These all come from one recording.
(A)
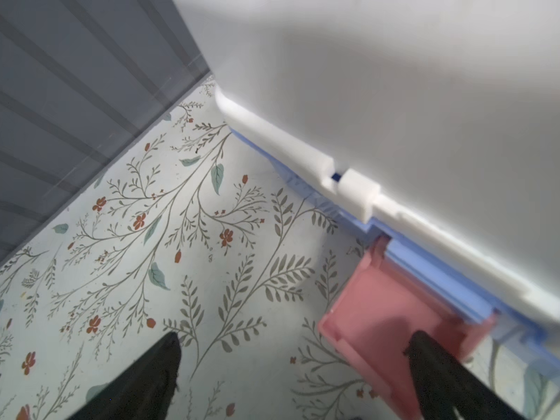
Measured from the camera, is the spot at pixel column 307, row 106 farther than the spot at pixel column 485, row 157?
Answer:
yes
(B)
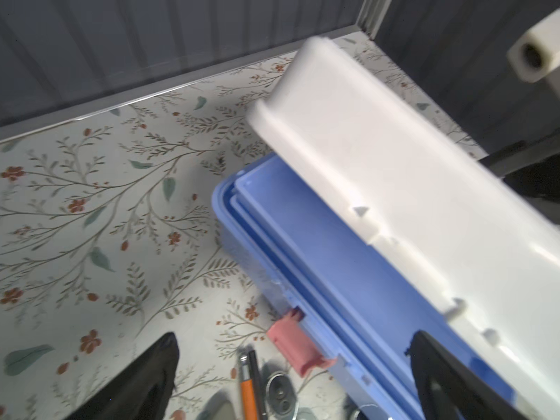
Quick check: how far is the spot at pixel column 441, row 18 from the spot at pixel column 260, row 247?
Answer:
Around 21.5 in, point to point.
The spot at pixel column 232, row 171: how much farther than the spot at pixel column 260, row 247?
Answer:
by 5.5 in
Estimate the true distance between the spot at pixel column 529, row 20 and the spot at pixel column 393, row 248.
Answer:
roughly 19.1 in
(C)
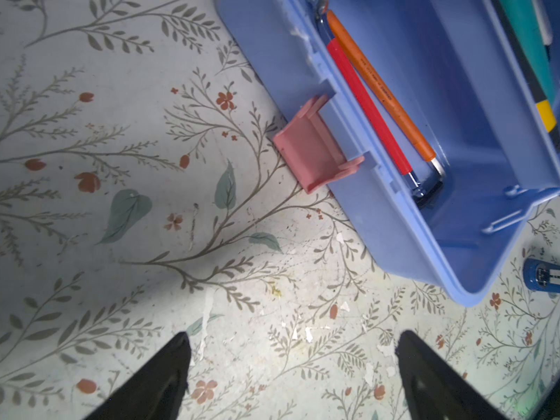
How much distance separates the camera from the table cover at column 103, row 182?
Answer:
5.7 in or so.
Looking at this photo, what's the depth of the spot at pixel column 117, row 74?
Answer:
6.0 in, roughly.
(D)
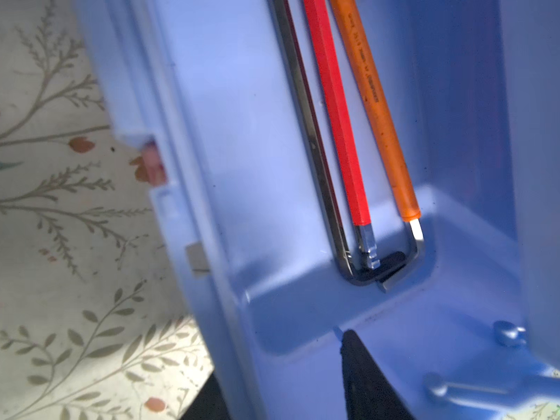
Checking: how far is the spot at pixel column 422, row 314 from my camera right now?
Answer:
Maybe 5.1 in.
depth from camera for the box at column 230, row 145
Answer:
Depth: 4.4 in.
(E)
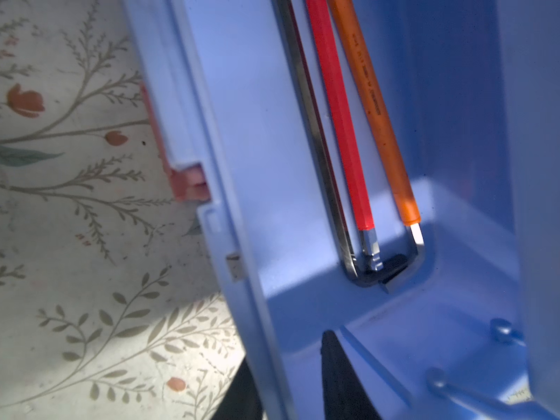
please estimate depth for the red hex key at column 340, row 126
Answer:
The camera is 4.8 in from the red hex key at column 340, row 126.
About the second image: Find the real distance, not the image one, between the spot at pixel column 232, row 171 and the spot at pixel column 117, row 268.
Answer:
It comes to 6.2 in.
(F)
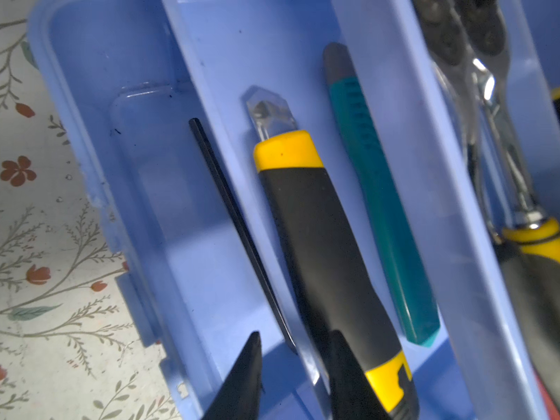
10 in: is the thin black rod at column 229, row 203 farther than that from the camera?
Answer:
no
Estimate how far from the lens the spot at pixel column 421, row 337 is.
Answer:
It's about 4.9 in away.
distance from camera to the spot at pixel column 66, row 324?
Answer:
Around 6.1 in.
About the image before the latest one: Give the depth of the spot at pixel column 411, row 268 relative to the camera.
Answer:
Approximately 5.6 in.
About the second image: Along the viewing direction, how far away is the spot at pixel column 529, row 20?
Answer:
The camera is 13.2 in from the spot at pixel column 529, row 20.
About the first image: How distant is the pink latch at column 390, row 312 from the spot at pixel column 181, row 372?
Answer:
Just about 5.9 in.
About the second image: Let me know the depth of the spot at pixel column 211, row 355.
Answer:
Maybe 9.0 in.
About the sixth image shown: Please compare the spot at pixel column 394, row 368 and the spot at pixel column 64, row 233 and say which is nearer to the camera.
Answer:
The spot at pixel column 394, row 368 is nearer.
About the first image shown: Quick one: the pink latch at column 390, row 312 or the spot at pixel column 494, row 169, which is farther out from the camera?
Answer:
The pink latch at column 390, row 312.
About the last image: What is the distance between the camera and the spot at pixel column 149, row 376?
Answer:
The camera is 6.6 in from the spot at pixel column 149, row 376.
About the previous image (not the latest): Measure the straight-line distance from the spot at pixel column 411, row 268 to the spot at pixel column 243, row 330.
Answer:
I'd say 4.7 in.
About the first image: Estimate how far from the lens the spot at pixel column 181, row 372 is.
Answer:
Somewhere near 6.6 in.
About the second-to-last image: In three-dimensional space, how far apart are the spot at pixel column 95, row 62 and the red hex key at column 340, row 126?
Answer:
About 4.4 in, straight-line.
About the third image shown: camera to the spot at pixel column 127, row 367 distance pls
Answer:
Roughly 5.6 in from the viewpoint.
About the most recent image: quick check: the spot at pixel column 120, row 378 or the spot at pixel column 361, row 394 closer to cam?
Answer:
Closer: the spot at pixel column 361, row 394
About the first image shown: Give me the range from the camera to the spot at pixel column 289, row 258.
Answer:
Around 6.6 in.
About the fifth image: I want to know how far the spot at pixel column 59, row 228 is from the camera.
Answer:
The camera is 4.2 in from the spot at pixel column 59, row 228.
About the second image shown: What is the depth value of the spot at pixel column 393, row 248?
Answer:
Close to 4.6 in.
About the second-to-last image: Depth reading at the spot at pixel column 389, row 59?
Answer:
Around 5.1 in.
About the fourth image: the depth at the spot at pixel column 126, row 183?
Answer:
Around 4.2 in.
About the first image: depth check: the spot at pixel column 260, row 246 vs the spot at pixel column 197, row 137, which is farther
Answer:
My answer is the spot at pixel column 197, row 137.
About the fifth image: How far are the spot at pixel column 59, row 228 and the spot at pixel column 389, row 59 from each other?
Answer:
It's about 7.1 in.
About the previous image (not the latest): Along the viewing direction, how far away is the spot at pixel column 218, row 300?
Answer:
Looks like 5.1 in.
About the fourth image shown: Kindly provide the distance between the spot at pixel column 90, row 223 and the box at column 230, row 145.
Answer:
Just about 2.6 in.
